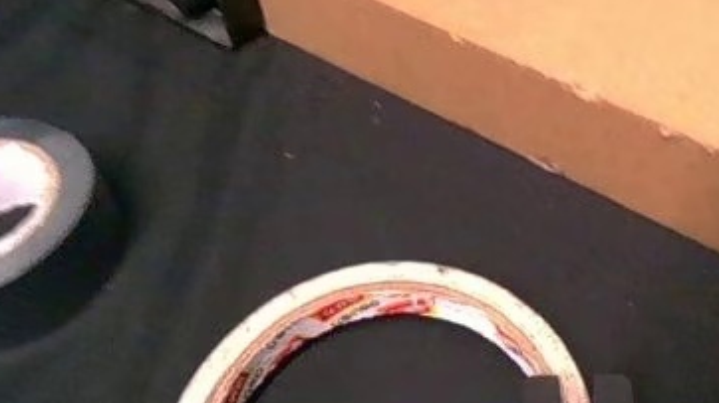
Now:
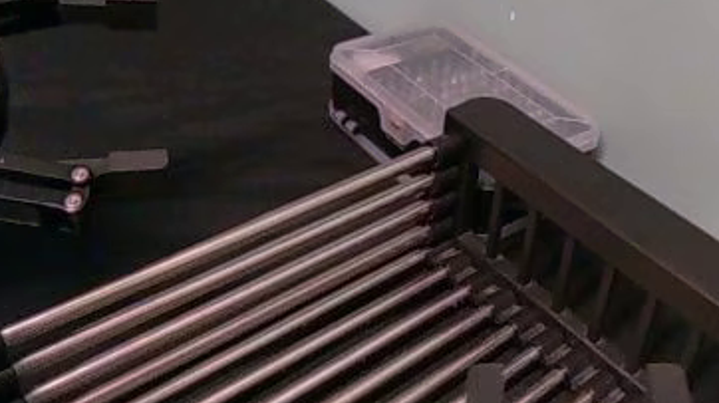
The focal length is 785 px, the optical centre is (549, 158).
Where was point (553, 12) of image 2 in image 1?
out of view
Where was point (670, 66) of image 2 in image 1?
out of view
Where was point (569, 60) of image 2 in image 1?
out of view
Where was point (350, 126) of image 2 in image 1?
out of view
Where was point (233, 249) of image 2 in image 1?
out of view
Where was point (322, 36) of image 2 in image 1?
out of view
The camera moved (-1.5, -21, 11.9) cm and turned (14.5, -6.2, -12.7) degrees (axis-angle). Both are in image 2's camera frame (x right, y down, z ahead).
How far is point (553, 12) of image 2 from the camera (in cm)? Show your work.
Same point in image 1: out of view, so can't triangulate
Depth by eye ~ 45.9 cm
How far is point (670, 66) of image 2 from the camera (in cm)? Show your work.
Same point in image 1: out of view, so can't triangulate
Depth by eye ~ 40.4 cm
